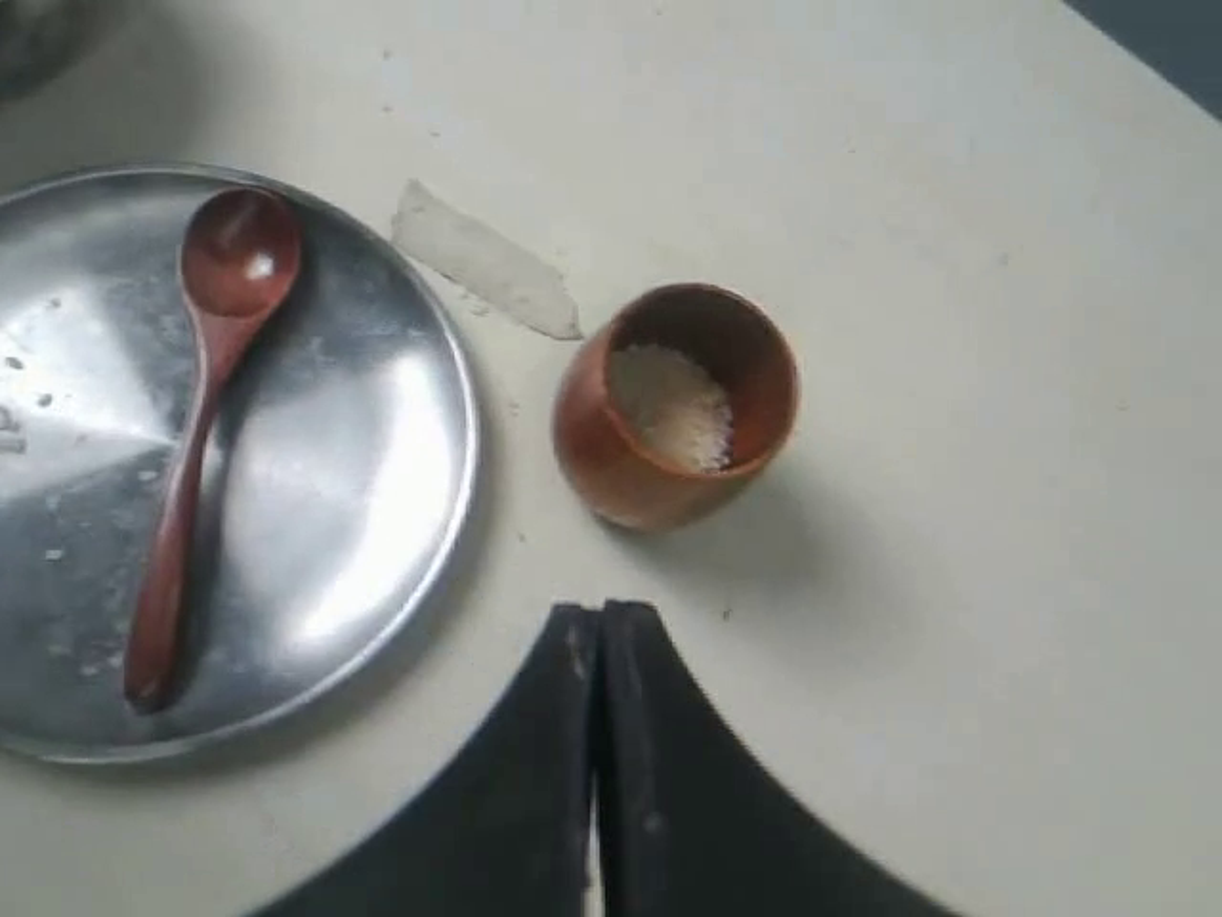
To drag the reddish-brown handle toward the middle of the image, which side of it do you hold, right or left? right
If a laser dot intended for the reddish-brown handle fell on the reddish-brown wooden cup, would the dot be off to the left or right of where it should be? right
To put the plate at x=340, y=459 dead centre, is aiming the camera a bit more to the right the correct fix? no
